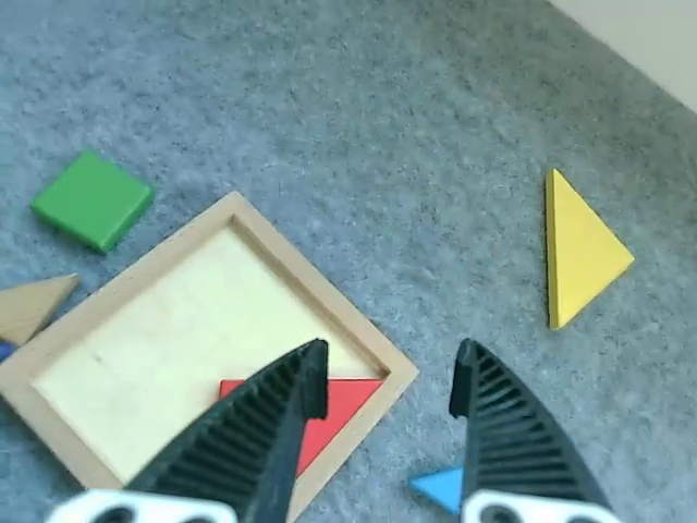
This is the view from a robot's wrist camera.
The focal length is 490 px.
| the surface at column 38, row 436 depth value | 18.3 cm |
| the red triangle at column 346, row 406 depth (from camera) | 20.5 cm |
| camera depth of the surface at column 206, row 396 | 20.0 cm |
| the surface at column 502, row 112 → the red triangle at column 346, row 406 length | 19.7 cm |
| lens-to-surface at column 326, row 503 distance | 19.8 cm |
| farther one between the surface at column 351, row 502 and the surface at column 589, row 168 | the surface at column 589, row 168 |
